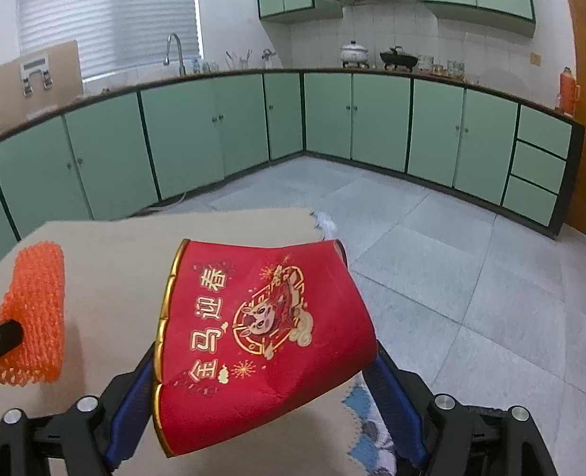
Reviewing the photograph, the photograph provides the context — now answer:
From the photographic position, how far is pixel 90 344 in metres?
0.203

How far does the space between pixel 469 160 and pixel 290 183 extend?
4.063 ft

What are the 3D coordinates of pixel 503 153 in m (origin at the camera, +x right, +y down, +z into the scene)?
(1.324, -0.561, 1.426)

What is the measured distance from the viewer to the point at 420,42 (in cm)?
186.2

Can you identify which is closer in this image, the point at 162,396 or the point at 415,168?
the point at 162,396

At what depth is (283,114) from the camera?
2.184 meters

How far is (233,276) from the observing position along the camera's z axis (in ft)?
0.349

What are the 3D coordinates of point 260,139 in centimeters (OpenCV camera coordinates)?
(-22.8, -73.7, 207.7)

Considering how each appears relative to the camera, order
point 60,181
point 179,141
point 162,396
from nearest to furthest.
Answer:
point 162,396 → point 60,181 → point 179,141

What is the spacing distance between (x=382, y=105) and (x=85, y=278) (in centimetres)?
207.3

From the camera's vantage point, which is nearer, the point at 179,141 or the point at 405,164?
the point at 179,141

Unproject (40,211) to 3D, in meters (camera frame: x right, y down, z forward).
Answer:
(-1.265, -0.174, 1.065)

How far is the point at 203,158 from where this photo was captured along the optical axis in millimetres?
1749

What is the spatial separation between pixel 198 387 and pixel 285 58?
10.558 ft

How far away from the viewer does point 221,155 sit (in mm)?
1847

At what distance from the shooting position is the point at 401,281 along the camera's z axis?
1064 mm

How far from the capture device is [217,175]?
6.154ft

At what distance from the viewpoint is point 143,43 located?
1590 millimetres

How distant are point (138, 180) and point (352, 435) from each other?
1.678 m

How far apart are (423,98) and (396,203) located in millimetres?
769

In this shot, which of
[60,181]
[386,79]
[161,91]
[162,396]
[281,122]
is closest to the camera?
[162,396]

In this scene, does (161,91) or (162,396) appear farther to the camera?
(161,91)

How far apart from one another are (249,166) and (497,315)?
5.967ft
